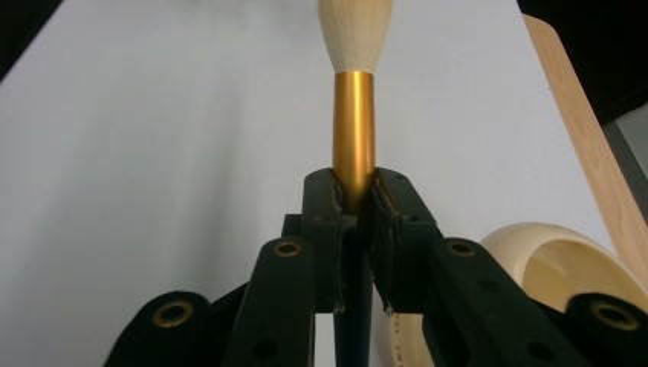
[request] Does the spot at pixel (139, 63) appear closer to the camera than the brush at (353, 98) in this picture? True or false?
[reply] false
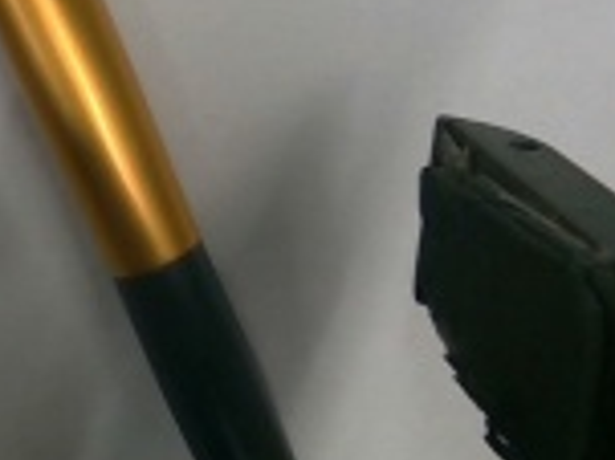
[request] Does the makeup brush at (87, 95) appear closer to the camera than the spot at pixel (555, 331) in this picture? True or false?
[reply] false
